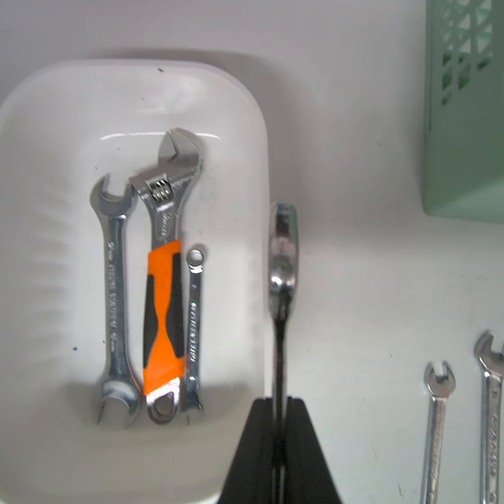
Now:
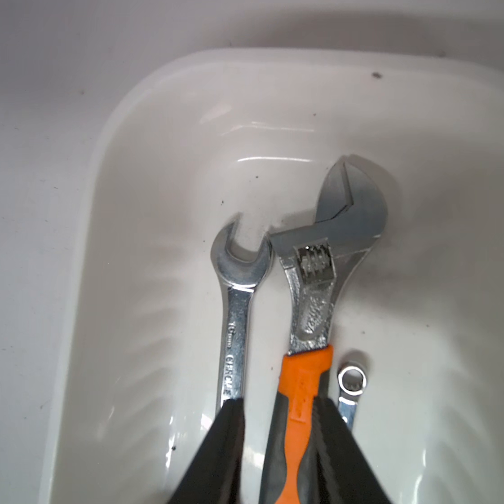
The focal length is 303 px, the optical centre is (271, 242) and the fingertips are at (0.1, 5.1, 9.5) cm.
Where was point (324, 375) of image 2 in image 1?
[176, 257]
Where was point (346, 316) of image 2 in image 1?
[188, 224]
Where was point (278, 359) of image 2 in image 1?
[146, 258]
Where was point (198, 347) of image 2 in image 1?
[86, 271]
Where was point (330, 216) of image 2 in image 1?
[166, 162]
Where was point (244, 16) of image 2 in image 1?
[96, 49]
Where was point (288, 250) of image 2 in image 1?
[142, 184]
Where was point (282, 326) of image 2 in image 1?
[147, 239]
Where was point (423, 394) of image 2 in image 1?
[239, 257]
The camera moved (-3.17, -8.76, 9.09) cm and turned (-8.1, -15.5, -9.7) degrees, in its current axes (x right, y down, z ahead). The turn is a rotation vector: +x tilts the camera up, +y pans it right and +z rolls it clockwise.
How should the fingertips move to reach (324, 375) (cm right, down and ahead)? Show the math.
Same point in image 1: (176, 257)
Lens distortion: small
With the camera's turn undone = (176, 257) rotated by (8.1, 15.5, 9.7) degrees = (263, 205)
Disparity in y = 205 − 375 = -170 px
Pixels from centre = 205 − 242 = -37 px
Depth = (focal length × move down − pixels from centre × move ahead) ÷ disparity = (303 × (-8.76) − (-37) × 9.09) ÷ (-170) = (-2654.28 − (-336.33)) ÷ (-170) = -2317.95 ÷ (-170) = 13.6 cm
Right of the camera ≈ 2.4 cm
Down from the camera ≈ 5.6 cm
Offset = (right, down, depth) − fingertips = (2.4, 5.6, 13.6) − (0.1, 5.1, 9.5) = (2.3, 0.5, 4.1) cm
Would closing now pinch that exact spot? no
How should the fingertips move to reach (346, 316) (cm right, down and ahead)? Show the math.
Same point in image 1: (188, 224)
Lens distortion: small
With the camera's turn undone = (188, 224) rotated by (8.1, 15.5, 9.7) degrees = (279, 175)
Disparity in y = 175 − 316 = -141 px
Pixels from centre = 175 − 242 = -67 px
Depth = (focal length × move down − pixels from centre × move ahead) ÷ disparity = (303 × (-8.76) − (-67) × 9.09) ÷ (-141) = (-2654.28 − (-609.03)) ÷ (-141) = -2045.25 ÷ (-141) = 14.5 cm
Right of the camera ≈ 3.6 cm
Down from the camera ≈ 3.3 cm
Offset = (right, down, depth) − fingertips = (3.6, 3.3, 14.5) − (0.1, 5.1, 9.5) = (3.5, -1.8, 5.0) cm
Would closing now pinch that exact spot? no
